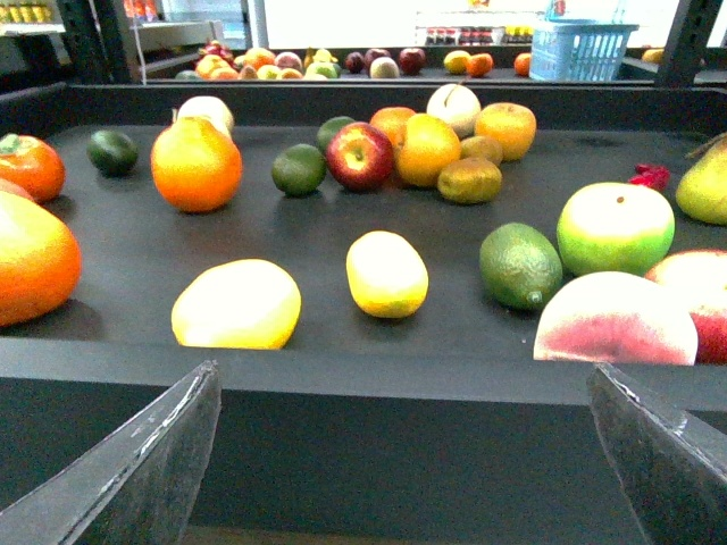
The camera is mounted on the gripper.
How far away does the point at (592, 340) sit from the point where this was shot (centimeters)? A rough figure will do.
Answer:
around 23 cm
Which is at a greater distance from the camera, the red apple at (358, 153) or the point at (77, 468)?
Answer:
the red apple at (358, 153)
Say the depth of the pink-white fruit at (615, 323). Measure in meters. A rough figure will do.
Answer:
around 0.22 m
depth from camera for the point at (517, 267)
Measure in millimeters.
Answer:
around 330 mm
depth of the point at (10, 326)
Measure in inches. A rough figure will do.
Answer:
around 13 in
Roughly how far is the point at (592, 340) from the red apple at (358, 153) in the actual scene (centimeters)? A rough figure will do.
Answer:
around 39 cm
